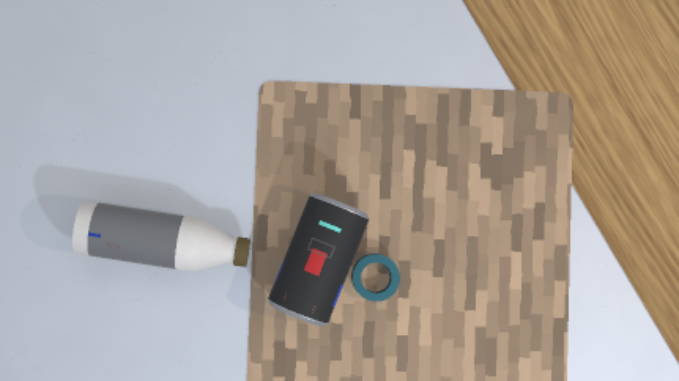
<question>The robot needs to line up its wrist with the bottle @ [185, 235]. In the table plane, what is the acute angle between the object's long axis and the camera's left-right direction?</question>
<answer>9 degrees.</answer>
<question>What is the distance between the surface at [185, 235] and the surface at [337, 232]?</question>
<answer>152 millimeters.</answer>
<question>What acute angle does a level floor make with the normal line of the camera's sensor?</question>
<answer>86 degrees.</answer>
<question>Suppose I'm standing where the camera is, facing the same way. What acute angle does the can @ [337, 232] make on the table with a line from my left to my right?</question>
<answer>68 degrees.</answer>
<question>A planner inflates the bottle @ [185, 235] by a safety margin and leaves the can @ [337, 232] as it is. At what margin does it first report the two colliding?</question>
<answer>33 millimeters.</answer>
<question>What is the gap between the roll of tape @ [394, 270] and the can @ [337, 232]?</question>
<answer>8 millimeters.</answer>
